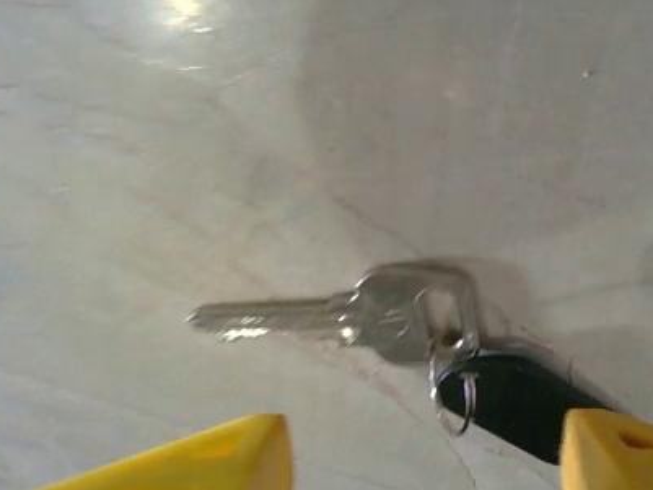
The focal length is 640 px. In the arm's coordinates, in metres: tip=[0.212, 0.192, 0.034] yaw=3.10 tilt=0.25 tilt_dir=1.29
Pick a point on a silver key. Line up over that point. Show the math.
Silver key: pixel (385, 315)
Where the gripper would land: (433, 311)
Error right in the image ≈ -0.009 m
Error up in the image ≈ -0.001 m
Image right, in the arm's axes = (cos(yaw), sin(yaw)) = (cos(3.10), sin(3.10)) = (-0.999, 0.042)
Image up, in the arm's axes = (-sin(yaw), cos(yaw)) = (-0.042, -0.999)
Move = error right × image right + error up × image up = -0.009 × (-0.999, 0.042) + (-0.001) × (-0.042, -0.999) = (0.009, 0.001) m
Target = tip + move = (0.212, 0.192) + (0.009, 0.001) = (0.221, 0.193) m
Length of the move = √(0.009² + 0.001²) = 0.009 m
Lined up already (within 0.02 m)? 0.009 < 0.02, so yes
